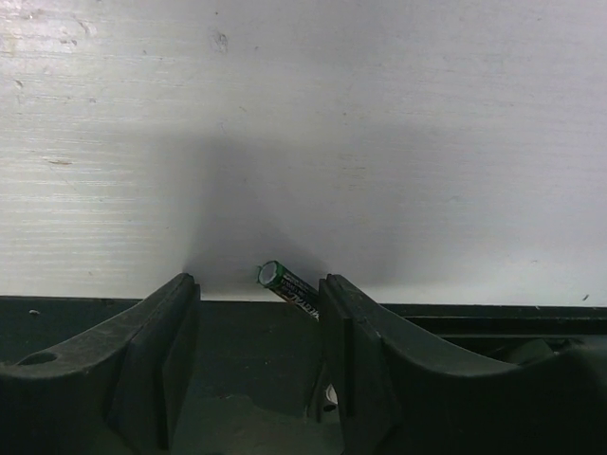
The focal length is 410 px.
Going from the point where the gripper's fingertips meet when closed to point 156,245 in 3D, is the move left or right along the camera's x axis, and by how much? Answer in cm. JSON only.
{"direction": "left", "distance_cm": 3.3}

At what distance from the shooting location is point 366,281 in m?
0.160

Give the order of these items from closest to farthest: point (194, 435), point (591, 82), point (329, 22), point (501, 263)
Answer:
point (329, 22)
point (591, 82)
point (501, 263)
point (194, 435)

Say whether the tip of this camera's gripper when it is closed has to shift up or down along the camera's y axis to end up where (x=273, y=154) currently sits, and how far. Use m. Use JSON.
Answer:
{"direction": "up", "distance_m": 0.039}

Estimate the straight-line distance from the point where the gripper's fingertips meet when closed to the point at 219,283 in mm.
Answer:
15

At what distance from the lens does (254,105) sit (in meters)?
0.112

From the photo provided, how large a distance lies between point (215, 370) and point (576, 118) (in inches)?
6.41

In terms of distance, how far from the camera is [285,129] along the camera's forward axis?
0.117 m

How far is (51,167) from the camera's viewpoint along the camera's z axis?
0.112 m

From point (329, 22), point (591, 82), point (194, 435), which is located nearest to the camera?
point (329, 22)

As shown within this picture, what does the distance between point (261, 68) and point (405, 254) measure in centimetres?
8.5

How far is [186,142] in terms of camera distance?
0.115 metres

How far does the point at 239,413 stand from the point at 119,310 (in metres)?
0.090

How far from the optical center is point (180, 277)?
0.125 meters

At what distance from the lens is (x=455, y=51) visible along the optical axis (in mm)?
112

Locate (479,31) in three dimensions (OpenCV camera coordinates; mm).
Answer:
(45, -50, 109)

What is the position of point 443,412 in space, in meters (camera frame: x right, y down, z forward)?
(0.018, 0.024, 0.054)

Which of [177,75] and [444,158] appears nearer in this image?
[177,75]

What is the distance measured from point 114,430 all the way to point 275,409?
15.7 cm

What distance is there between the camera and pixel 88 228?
0.416 ft

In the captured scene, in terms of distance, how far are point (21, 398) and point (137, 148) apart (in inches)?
3.29

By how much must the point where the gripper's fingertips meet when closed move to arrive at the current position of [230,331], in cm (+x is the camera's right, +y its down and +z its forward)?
(-1.3, 2.5, 1.8)

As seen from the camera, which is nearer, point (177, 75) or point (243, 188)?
point (177, 75)

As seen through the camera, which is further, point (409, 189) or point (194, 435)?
point (194, 435)

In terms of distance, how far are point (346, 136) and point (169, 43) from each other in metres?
0.054

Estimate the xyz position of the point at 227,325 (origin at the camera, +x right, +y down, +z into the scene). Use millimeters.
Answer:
(-31, 40, 164)

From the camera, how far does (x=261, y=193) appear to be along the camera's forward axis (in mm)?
129
